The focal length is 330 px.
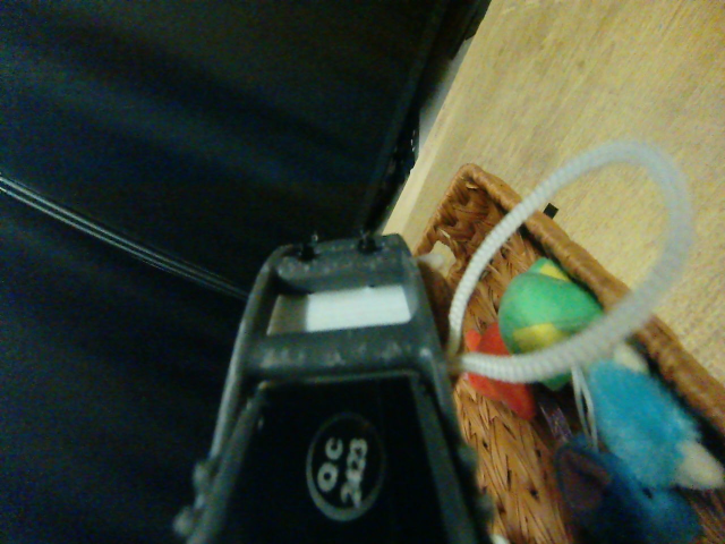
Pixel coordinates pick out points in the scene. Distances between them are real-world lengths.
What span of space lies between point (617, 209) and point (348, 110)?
54.1 cm

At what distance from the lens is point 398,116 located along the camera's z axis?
27.31 inches

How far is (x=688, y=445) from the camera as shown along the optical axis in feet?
0.395

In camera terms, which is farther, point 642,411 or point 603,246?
point 603,246

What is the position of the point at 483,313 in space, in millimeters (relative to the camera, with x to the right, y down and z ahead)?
(137, 60, 291)

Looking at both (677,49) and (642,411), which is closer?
(642,411)

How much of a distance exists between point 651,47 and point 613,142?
69 mm

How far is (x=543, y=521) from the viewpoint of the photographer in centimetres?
19.4

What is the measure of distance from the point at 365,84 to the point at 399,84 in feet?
0.224

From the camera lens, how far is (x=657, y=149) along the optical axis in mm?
204

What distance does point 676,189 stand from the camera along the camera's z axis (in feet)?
0.609

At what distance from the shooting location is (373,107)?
68.3cm

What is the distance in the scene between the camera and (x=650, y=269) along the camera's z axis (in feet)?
0.619

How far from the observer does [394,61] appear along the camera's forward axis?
0.654m

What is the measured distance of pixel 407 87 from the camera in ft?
2.208

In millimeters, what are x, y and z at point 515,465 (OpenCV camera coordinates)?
(131, 150, 226)

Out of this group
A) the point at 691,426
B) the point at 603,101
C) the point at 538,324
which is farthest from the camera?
the point at 603,101

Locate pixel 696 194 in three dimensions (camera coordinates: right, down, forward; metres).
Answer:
(0.204, -0.027, 0.174)

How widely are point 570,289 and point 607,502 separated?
0.092 meters

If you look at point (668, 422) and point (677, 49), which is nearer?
point (668, 422)

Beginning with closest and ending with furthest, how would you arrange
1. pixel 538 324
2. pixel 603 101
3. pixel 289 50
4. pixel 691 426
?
pixel 691 426 → pixel 538 324 → pixel 603 101 → pixel 289 50

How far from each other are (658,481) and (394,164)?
660 mm

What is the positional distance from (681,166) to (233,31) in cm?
66.2
